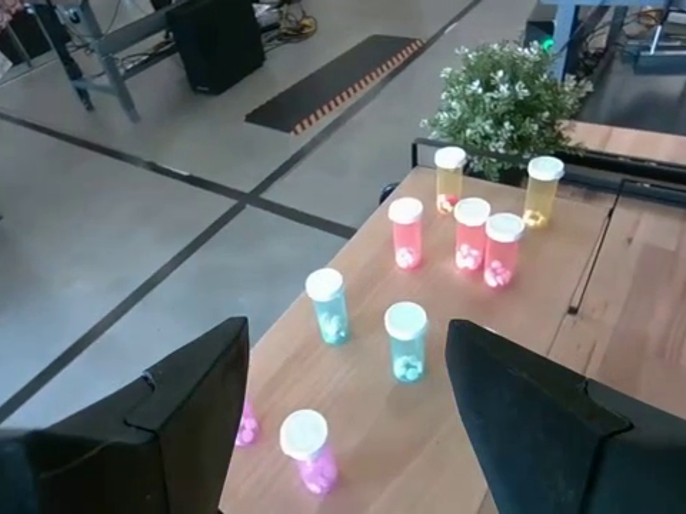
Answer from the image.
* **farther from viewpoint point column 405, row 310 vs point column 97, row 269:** Point column 97, row 269.
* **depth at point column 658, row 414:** 7 centimeters.
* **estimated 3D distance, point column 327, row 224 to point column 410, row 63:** 168 centimeters.
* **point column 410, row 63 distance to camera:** 313 centimeters.
